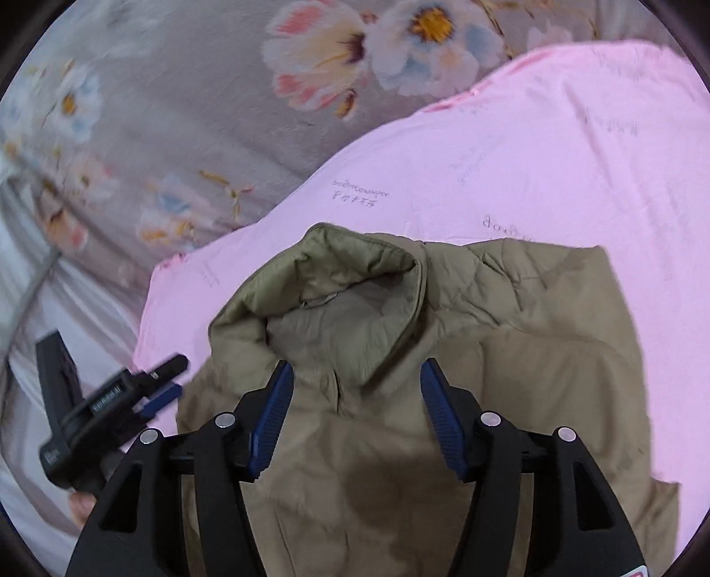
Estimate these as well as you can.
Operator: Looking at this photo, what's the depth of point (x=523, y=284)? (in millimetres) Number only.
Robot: 151
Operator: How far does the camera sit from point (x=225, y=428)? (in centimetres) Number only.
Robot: 7.0
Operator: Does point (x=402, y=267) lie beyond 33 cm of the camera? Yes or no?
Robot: No.
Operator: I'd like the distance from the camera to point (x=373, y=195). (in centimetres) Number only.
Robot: 31.8
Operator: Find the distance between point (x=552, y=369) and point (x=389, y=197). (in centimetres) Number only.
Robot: 25.4
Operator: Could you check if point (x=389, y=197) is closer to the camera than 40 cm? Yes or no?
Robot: Yes.
